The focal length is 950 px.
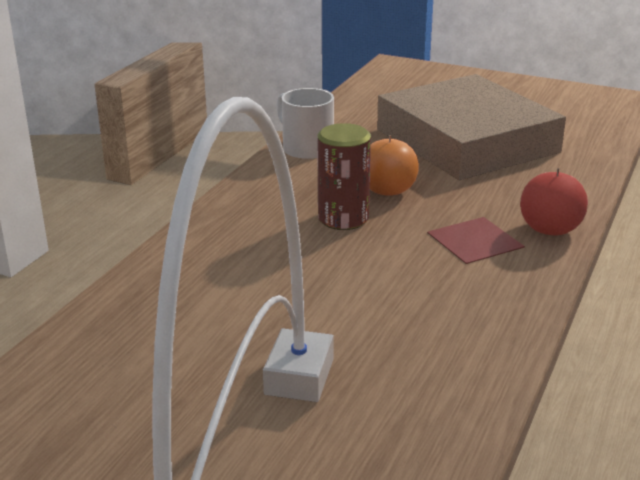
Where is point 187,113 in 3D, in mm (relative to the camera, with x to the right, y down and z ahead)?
(-498, -476, 3589)

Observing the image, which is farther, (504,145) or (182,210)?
(504,145)

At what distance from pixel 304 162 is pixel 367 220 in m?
0.205

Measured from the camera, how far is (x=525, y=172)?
1.358m

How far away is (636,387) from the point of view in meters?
2.357

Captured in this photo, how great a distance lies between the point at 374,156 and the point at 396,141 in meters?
0.041

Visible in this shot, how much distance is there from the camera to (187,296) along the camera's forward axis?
108.0 cm

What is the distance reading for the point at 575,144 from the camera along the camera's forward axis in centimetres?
144.2

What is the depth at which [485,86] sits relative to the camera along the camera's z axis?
4.909 ft

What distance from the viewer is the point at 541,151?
4.572 feet

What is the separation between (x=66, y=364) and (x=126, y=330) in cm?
7.8

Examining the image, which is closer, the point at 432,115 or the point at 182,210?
the point at 182,210

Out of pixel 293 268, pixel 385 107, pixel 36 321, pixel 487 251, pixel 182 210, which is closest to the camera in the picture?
pixel 182 210

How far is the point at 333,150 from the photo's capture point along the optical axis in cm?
115.7

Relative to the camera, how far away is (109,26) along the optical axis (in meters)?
3.540

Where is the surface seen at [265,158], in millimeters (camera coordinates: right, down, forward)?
(-80, -120, 1403)

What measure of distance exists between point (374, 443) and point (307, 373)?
92 millimetres
